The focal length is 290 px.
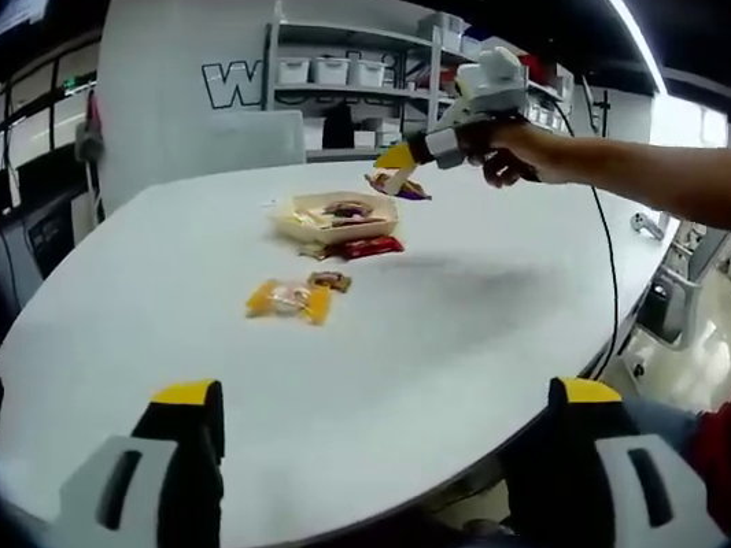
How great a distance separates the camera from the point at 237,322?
0.800 feet

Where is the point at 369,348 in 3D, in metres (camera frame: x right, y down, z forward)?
(0.003, 0.059, 0.225)

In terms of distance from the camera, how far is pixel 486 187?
0.848 m

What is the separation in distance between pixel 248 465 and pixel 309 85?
231.1 cm

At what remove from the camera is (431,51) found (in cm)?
218.6

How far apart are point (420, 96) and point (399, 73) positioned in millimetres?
675

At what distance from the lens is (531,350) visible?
0.215m

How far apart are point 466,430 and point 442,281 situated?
0.188m

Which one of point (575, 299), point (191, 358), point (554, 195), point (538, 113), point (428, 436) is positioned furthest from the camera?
point (538, 113)

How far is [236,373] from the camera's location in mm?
192

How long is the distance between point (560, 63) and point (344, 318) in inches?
215.61

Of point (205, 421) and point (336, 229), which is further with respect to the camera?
point (336, 229)

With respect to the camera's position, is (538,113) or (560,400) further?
(538,113)

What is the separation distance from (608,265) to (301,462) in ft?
1.682

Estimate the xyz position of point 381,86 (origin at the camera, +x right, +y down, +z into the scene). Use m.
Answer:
(0.119, -1.555, 2.053)

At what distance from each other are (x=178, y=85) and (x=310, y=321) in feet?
8.895

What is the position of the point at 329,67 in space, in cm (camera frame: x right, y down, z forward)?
(-30.8, -161.8, 185.6)

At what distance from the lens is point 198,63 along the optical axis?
170.9 cm

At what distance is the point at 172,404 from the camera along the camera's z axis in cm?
7.8

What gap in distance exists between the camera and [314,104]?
2.371 meters

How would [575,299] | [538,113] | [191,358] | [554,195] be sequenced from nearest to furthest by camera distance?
1. [191,358]
2. [575,299]
3. [554,195]
4. [538,113]

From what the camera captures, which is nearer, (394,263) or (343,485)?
(343,485)

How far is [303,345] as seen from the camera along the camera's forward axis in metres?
0.224
